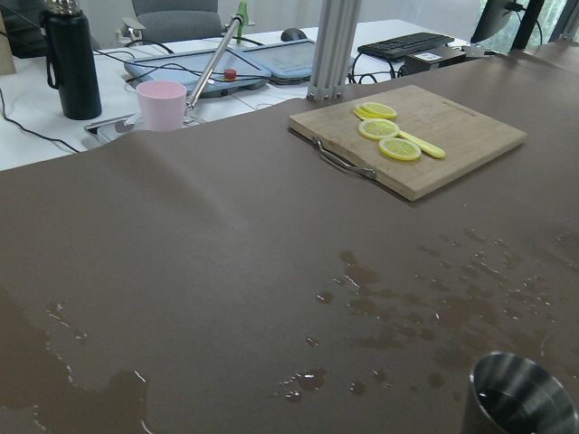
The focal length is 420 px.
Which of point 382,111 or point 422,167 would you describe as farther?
point 382,111

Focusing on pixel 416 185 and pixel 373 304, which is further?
pixel 416 185

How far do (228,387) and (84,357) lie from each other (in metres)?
0.11

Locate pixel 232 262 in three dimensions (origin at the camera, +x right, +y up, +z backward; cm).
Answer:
(-5.4, -4.1, -39.9)

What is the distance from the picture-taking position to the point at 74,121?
2.618ft

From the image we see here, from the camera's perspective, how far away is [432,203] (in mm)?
521

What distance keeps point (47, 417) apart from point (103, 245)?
16.6 centimetres

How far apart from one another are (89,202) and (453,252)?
1.283 ft

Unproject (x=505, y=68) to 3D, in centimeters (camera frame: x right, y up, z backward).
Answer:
(54.7, 38.4, -106.6)

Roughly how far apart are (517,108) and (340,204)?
558mm

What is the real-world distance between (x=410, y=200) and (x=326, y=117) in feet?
0.68

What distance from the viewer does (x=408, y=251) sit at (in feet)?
1.45

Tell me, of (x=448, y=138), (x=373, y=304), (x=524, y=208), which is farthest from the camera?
(x=448, y=138)

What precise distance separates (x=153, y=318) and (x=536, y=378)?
0.27 metres

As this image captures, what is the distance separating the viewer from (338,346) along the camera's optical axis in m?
0.34

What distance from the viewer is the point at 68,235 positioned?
0.40 m

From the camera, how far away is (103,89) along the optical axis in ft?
3.03

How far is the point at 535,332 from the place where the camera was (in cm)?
37.5

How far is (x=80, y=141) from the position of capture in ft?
2.44

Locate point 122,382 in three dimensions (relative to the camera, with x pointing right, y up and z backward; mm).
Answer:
(-117, -113, -293)

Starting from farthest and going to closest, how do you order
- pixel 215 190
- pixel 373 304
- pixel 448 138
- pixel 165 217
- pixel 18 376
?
pixel 448 138 > pixel 215 190 > pixel 165 217 > pixel 373 304 > pixel 18 376

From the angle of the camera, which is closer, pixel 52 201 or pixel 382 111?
pixel 52 201

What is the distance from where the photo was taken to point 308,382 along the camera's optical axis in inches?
12.20
